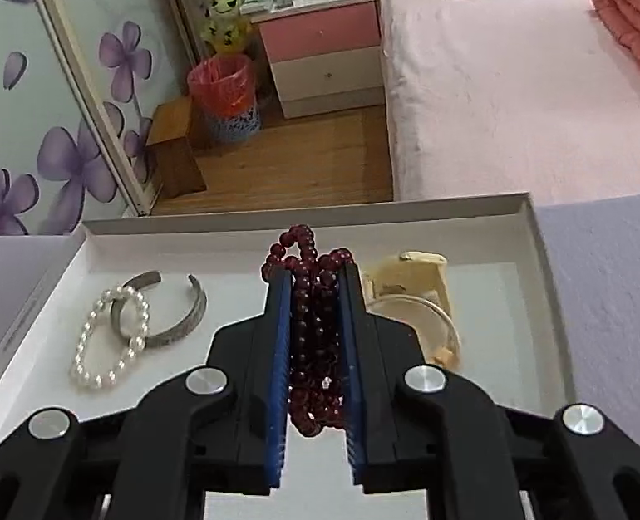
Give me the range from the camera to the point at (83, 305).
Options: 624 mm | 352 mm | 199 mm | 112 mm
352 mm
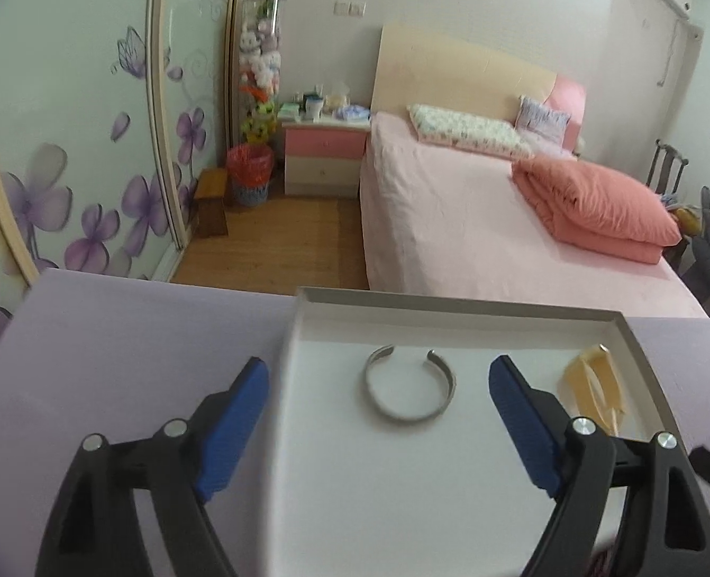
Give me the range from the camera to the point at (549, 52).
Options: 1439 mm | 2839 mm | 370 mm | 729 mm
1439 mm
